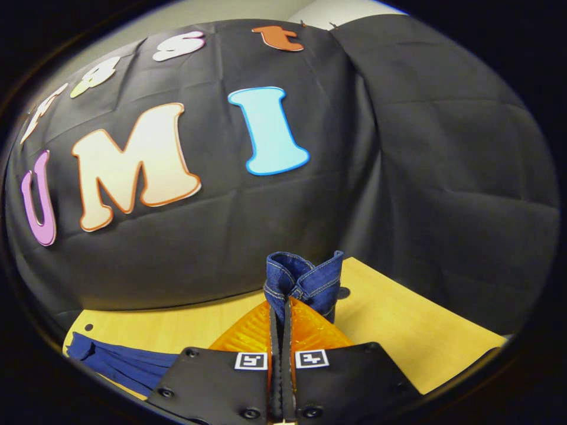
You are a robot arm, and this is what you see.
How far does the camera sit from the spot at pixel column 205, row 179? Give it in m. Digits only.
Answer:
0.414
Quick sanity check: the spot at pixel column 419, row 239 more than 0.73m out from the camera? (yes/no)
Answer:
No
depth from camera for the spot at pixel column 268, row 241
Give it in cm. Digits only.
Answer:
51.7
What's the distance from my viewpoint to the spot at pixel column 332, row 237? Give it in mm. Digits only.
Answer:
601
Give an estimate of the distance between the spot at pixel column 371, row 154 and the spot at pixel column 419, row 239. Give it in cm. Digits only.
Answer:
36.7
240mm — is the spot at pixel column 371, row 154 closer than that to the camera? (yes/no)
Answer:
No
